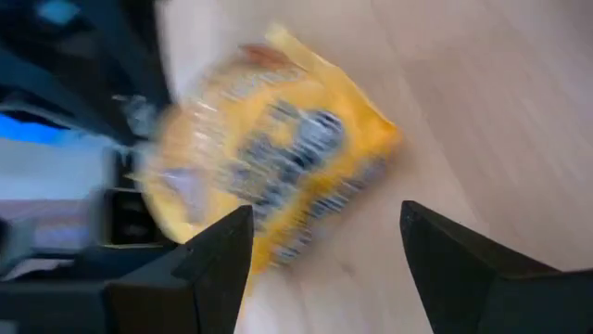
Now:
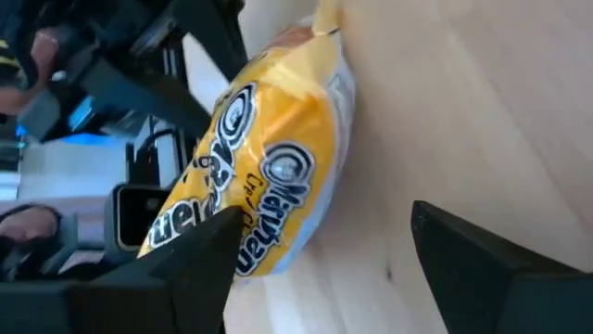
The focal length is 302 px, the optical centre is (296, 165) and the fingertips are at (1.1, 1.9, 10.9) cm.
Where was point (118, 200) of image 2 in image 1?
[110, 202]
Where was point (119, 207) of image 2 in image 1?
[111, 209]
